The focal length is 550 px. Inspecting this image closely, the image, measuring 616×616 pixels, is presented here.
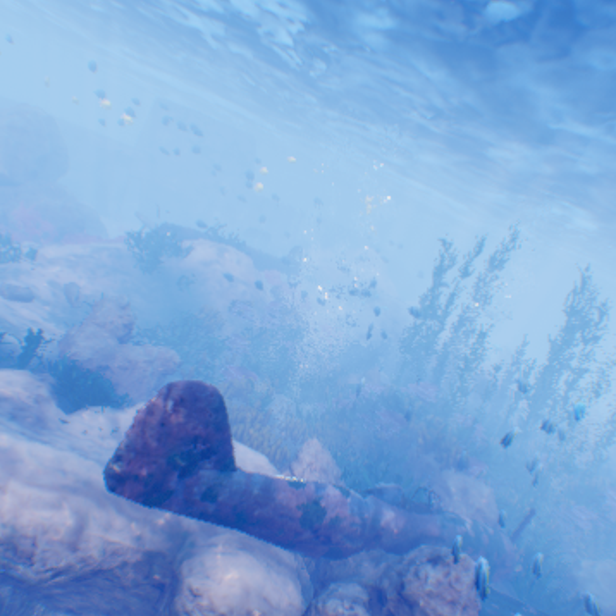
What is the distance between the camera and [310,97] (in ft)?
110

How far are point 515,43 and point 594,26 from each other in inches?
110

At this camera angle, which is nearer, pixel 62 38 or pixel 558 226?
pixel 558 226

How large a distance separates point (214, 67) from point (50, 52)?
45.6m

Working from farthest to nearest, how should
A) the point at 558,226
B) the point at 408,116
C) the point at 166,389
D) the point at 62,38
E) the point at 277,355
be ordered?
the point at 62,38 → the point at 558,226 → the point at 408,116 → the point at 277,355 → the point at 166,389

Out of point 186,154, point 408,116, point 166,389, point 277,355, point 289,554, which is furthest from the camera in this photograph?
point 186,154

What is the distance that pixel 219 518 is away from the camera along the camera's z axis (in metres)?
8.47

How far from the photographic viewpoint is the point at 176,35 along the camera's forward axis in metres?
32.3

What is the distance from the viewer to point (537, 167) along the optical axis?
90.2ft

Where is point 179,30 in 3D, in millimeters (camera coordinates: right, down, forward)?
(-6783, -14646, 30702)

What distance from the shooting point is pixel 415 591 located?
8.30 meters

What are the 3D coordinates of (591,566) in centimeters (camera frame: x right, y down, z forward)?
(797, 732, 1479)

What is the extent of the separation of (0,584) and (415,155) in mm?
34478

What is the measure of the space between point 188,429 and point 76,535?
9.29ft

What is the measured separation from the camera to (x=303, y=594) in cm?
943

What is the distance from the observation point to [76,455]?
968 centimetres

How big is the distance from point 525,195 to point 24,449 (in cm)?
3341

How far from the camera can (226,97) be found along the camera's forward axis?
47326 millimetres

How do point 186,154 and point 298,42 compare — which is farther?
point 186,154

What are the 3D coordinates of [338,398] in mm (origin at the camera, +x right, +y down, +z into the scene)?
(1101, 3310, 19551)

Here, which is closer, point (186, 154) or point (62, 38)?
point (186, 154)

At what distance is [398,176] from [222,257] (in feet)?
97.9

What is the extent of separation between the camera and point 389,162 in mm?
45330
